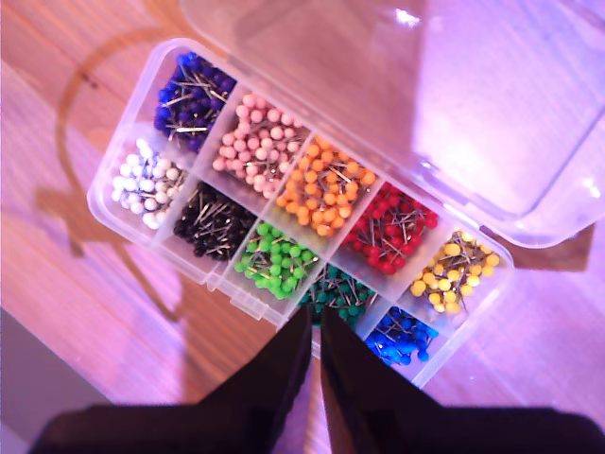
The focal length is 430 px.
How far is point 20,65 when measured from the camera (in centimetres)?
14.9

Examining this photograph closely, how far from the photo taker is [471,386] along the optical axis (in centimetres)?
16.3

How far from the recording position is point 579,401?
0.520 ft

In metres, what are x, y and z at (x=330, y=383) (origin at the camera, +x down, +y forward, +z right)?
(0.038, 0.105, 0.005)

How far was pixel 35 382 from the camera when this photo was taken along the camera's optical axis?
193 mm

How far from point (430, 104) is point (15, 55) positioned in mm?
142

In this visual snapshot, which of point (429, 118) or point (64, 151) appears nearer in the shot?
point (429, 118)

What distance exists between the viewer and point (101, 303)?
0.174 metres

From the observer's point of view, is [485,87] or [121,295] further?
[121,295]

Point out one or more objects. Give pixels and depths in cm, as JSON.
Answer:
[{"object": "box", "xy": [104, 202], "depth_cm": 14.3}, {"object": "lid", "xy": [425, 94], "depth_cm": 13.4}]

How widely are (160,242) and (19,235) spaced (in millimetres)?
68

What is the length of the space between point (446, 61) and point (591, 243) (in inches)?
2.98

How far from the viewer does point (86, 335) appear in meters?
0.180

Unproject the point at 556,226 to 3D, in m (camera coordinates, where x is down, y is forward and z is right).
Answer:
(-0.001, 0.141, 0.081)

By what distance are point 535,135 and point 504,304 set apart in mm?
58

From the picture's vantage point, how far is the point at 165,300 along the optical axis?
17.0 centimetres

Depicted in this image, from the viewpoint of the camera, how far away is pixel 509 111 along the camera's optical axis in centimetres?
13.2
